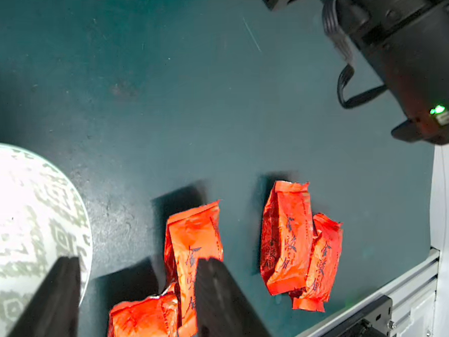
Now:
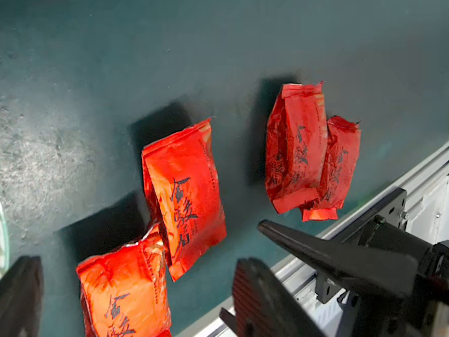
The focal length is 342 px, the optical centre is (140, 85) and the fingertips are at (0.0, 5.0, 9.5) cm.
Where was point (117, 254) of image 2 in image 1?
[142, 304]
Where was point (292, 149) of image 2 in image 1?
[282, 237]
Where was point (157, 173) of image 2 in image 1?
[177, 239]
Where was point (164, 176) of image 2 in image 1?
[182, 243]
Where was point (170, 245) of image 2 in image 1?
[181, 306]
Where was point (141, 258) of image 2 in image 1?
[159, 312]
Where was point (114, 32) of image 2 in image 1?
[155, 129]
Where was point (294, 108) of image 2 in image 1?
[284, 201]
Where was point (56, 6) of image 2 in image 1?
[121, 106]
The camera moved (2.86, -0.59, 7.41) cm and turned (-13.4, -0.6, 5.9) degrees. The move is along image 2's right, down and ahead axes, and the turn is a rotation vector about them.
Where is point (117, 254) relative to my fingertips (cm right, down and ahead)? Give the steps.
Same point in image 1: (142, 304)
Lens distortion: small, but non-square pixels can throw off triangulation
Depth by eye ≈ 19.8 cm
Right of the camera ≈ -1.3 cm
Down from the camera ≈ 9.1 cm
From the fingertips = (right, down, depth) − fingertips = (-1.3, 9.1, 19.8) − (0.0, 5.0, 9.5) = (-1.3, 4.1, 10.3) cm
Between the fingers? no
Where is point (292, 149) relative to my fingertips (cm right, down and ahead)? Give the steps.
Same point in image 1: (282, 237)
Lens distortion: small, but non-square pixels can throw off triangulation
Depth by eye ≈ 26.5 cm
Right of the camera ≈ 11.8 cm
Down from the camera ≈ 4.6 cm
From the fingertips = (right, down, depth) − fingertips = (11.8, 4.6, 26.5) − (0.0, 5.0, 9.5) = (11.8, -0.4, 17.0) cm
Between the fingers? no
